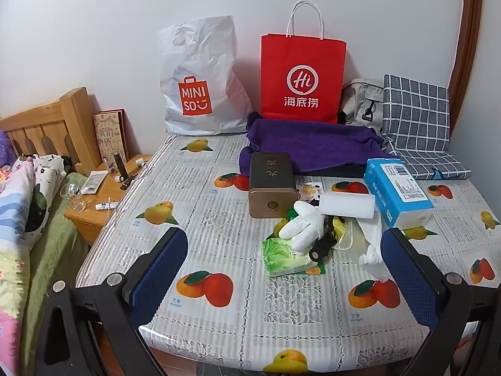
distance camera to the white glove (m) = 0.33
which farther the worktop or the green tissue pack at (285,260) = worktop
the brown tin aperture needed (m) = 0.08
the blue tissue pack at (397,191) camera distance (m) = 0.39
nearer item, the white sponge block vs the purple towel = white sponge block
